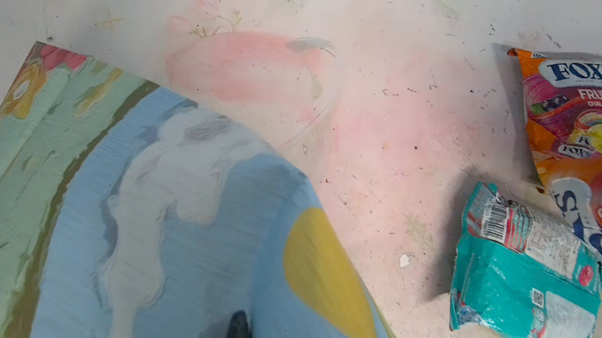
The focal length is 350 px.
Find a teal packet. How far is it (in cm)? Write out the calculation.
Pixel: (528, 276)
Edge pixels: (455, 260), (601, 286)
Apparent span = √((601 − 455)² + (286 − 260)²) = 148 px
Actual span ≈ 14.1 cm
Depth = focal length × actual span / apparent span = 350 × 14.1 / 148 = 33.3 cm
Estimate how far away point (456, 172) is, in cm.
36.3
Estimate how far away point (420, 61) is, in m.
0.391
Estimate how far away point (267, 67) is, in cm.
37.1
